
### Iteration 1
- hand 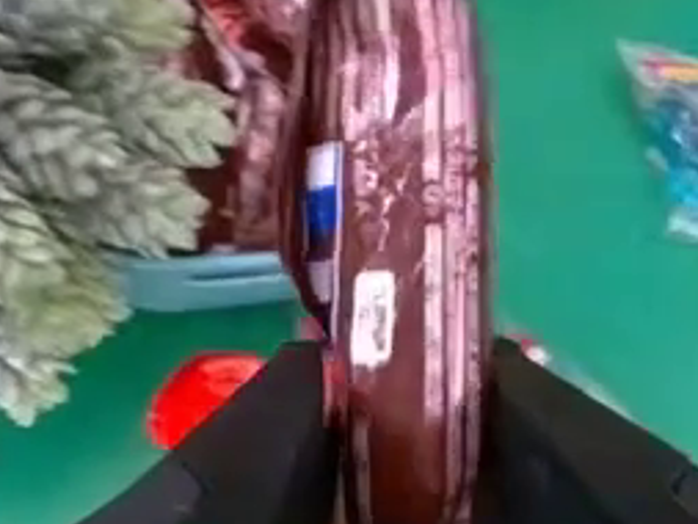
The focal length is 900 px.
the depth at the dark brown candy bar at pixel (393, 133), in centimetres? about 9.2 centimetres
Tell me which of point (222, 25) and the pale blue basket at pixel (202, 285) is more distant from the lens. point (222, 25)
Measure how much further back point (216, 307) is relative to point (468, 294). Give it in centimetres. about 17.3 centimetres

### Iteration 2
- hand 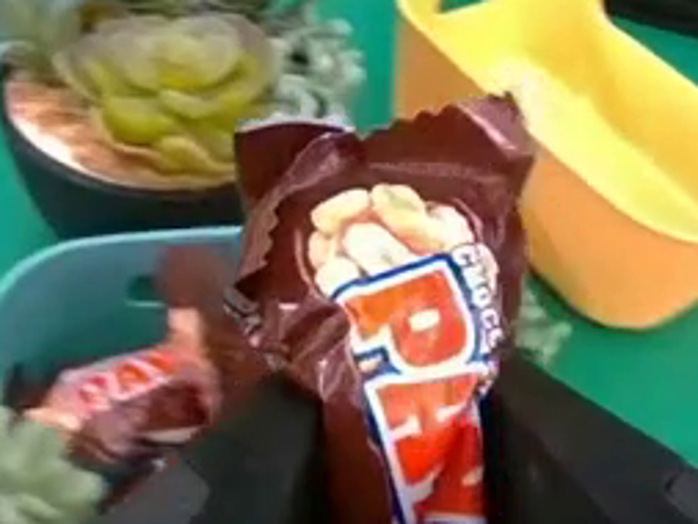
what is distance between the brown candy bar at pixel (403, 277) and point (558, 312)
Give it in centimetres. about 22.8 centimetres
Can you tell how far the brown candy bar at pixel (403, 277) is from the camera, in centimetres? about 9.5 centimetres
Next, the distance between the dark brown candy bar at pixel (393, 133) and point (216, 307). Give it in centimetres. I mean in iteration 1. about 17.8 centimetres
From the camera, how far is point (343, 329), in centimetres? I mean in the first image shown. about 9.1 centimetres
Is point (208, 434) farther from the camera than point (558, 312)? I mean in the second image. no
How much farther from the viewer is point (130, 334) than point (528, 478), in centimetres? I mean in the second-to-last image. about 17.1 centimetres
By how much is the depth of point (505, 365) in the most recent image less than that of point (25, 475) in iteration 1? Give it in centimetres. 13.7 centimetres
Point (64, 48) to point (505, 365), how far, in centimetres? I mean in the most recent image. about 18.9 centimetres
